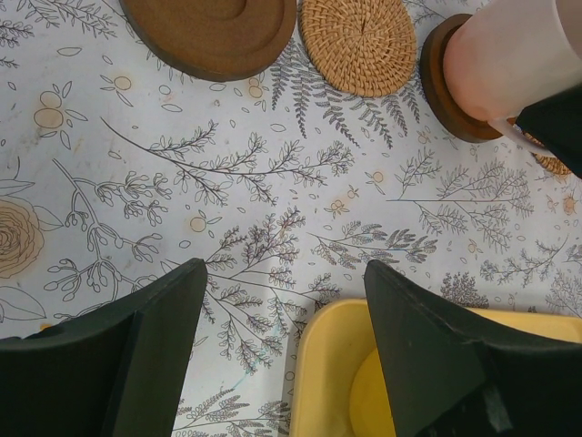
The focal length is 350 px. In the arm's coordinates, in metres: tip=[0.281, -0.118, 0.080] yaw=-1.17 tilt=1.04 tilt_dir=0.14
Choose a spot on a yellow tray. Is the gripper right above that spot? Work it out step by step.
Yellow tray: at (338, 340)
Going straight down, the gripper lands at: (238, 265)
Gap right in the image ~ 0.067 m
Gap up in the image ~ -0.049 m
Image right, in the arm's axes = (cos(yaw), sin(yaw)) = (cos(-1.17), sin(-1.17)) = (0.390, -0.921)
Image up, in the arm's axes = (-sin(yaw), cos(yaw)) = (0.921, 0.390)
Move = gap right * image right + gap up * image up = 0.067 * (0.390, -0.921) + (-0.049) * (0.921, 0.390) = (-0.019, -0.081) m
Target = tip + move = (0.281, -0.118) + (-0.019, -0.081) = (0.262, -0.199) m
Distance to move = sqrt((-0.019)**2 + (-0.081)**2) = 0.083 m
Lined up (within 0.02 m)? 0.083 >= 0.02, so no
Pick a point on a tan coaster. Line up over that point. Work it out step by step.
Tan coaster: at (360, 41)
Going straight down, the gripper lands at: (238, 265)
Gap right in the image ~ 0.084 m
Gap up in the image ~ 0.163 m
Image right, in the arm's axes = (cos(yaw), sin(yaw)) = (cos(-1.17), sin(-1.17)) = (0.390, -0.921)
Image up, in the arm's axes = (-sin(yaw), cos(yaw)) = (0.921, 0.390)
Move = gap right * image right + gap up * image up = 0.084 * (0.390, -0.921) + 0.163 * (0.921, 0.390) = (0.183, -0.014) m
Target = tip + move = (0.281, -0.118) + (0.183, -0.014) = (0.464, -0.132) m
Distance to move = sqrt(0.183**2 + (-0.014)**2) = 0.184 m
Already lined up (within 0.02 m)? 0.184 >= 0.02, so no
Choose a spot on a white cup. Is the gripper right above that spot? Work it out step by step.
White cup: at (514, 56)
Going straight down, the gripper lands at: (238, 265)
Gap right in the image ~ 0.160 m
Gap up in the image ~ 0.135 m
Image right, in the arm's axes = (cos(yaw), sin(yaw)) = (cos(-1.17), sin(-1.17)) = (0.390, -0.921)
Image up, in the arm's axes = (-sin(yaw), cos(yaw)) = (0.921, 0.390)
Move = gap right * image right + gap up * image up = 0.160 * (0.390, -0.921) + 0.135 * (0.921, 0.390) = (0.187, -0.095) m
Target = tip + move = (0.281, -0.118) + (0.187, -0.095) = (0.468, -0.213) m
Distance to move = sqrt(0.187**2 + (-0.095)**2) = 0.210 m
Lined up (within 0.02 m)? 0.210 >= 0.02, so no
